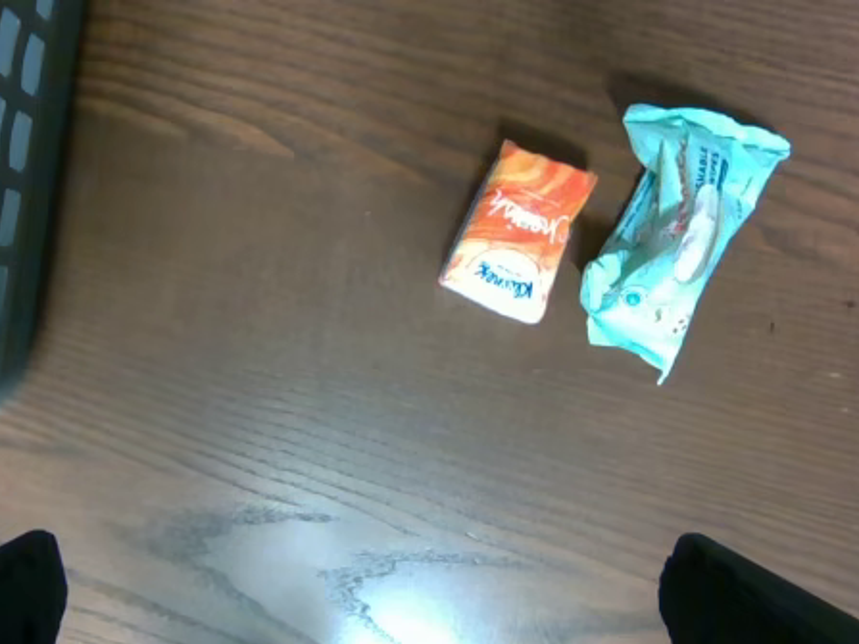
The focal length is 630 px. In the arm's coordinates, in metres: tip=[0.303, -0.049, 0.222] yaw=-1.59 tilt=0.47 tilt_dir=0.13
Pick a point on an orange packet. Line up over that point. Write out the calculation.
Orange packet: pixel (502, 266)
Spot straight below the gripper: (390, 414)
Error right in the picture: about 0.053 m
Error up in the picture: about 0.073 m
Picture right, in the arm's axes = (cos(yaw), sin(yaw)) = (cos(-1.59), sin(-1.59)) = (-0.019, -1.000)
Picture up, in the arm's axes = (-sin(yaw), cos(yaw)) = (1.000, -0.019)
Move = error right * picture right + error up * picture up = 0.053 * (-0.019, -1.000) + 0.073 * (1.000, -0.019) = (0.072, -0.054) m
New position = tip + move = (0.303, -0.049) + (0.072, -0.054) = (0.375, -0.103) m
Distance to move = sqrt(0.072^2 + (-0.054)^2) = 0.090 m
Already lined up (within 0.02 m)? 0.090 >= 0.02, so no
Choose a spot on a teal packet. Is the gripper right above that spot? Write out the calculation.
Teal packet: pixel (708, 156)
Spot straight below the gripper: (390, 414)
Error right in the picture: about 0.139 m
Error up in the picture: about 0.120 m
Picture right, in the arm's axes = (cos(yaw), sin(yaw)) = (cos(-1.59), sin(-1.59)) = (-0.019, -1.000)
Picture up, in the arm's axes = (-sin(yaw), cos(yaw)) = (1.000, -0.019)
Move = error right * picture right + error up * picture up = 0.139 * (-0.019, -1.000) + 0.120 * (1.000, -0.019) = (0.117, -0.141) m
New position = tip + move = (0.303, -0.049) + (0.117, -0.141) = (0.420, -0.190) m
Distance to move = sqrt(0.117^2 + (-0.141)^2) = 0.183 m
Lined up (within 0.02 m)? 0.183 >= 0.02, so no
